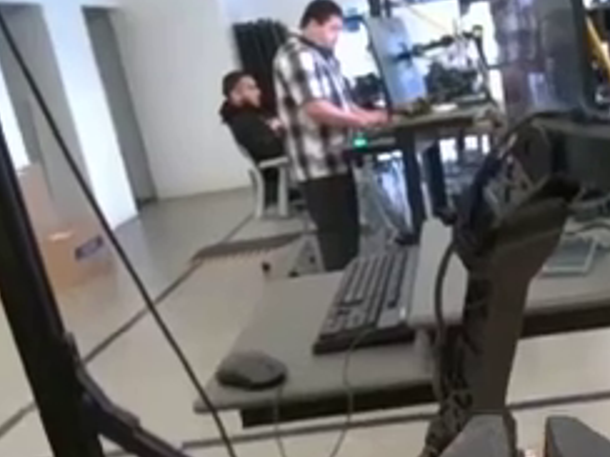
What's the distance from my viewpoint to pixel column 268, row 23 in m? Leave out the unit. 6.33
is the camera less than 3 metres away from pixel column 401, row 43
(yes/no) No
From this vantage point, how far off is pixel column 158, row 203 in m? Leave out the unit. 7.09
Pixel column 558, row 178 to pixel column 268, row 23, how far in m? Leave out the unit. 6.01
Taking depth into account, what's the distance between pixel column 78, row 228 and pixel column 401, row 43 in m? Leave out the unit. 3.30
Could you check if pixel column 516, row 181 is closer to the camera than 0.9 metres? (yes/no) Yes
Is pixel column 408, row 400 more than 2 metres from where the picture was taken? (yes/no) No
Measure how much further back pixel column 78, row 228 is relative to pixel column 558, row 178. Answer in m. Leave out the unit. 6.18
